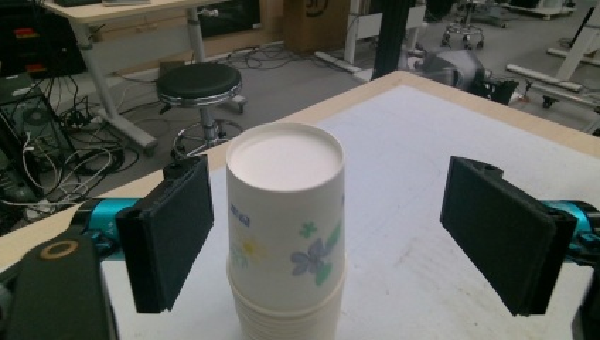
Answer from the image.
1. Pixel (270, 312) or pixel (186, 98): which one is farther away from the camera?
Pixel (186, 98).
2. How far from the camera would you say pixel (531, 41) is?
About 302 cm.
3. Distance from camera to pixel (476, 64) minus distance to pixel (33, 123): what is it?
About 55 cm.
4. Depth to pixel (157, 102), please.
About 188 cm.
5. please estimate depth for pixel (122, 268)
About 29 cm.
